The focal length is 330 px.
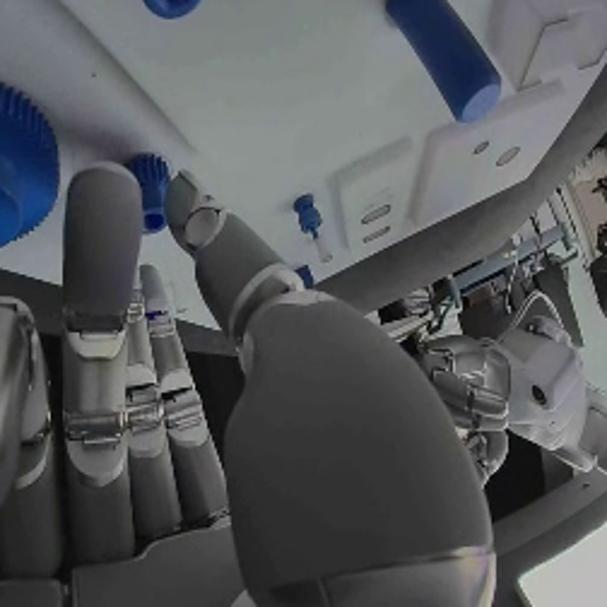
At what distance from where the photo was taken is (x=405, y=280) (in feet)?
1.731

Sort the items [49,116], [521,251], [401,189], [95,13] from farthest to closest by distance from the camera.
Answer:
1. [521,251]
2. [401,189]
3. [49,116]
4. [95,13]

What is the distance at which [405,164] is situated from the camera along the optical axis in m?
0.190

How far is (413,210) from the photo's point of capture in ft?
0.860

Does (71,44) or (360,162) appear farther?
(360,162)

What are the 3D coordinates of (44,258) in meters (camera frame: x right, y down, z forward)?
(-0.126, -0.021, 0.125)

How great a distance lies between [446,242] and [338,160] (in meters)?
0.321

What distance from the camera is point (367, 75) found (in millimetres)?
114

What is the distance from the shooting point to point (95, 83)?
0.076m

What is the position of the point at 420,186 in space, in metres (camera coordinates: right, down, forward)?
(0.087, -0.068, 0.230)

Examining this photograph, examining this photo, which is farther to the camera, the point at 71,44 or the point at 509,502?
the point at 509,502

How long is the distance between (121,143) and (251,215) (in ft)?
0.299

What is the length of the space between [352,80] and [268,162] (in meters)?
0.051

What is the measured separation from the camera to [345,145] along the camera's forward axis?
0.163 metres

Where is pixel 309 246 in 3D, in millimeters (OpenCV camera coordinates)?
(5, -36, 258)

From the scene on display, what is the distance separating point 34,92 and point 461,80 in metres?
0.118

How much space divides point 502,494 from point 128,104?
3.545 metres

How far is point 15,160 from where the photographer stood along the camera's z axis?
0.222 feet

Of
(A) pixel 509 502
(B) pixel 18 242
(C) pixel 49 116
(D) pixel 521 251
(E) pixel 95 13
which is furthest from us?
(A) pixel 509 502

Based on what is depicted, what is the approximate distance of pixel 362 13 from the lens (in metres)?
0.088

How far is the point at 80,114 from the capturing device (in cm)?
8.2

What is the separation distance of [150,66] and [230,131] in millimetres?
43

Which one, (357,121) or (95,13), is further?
(357,121)
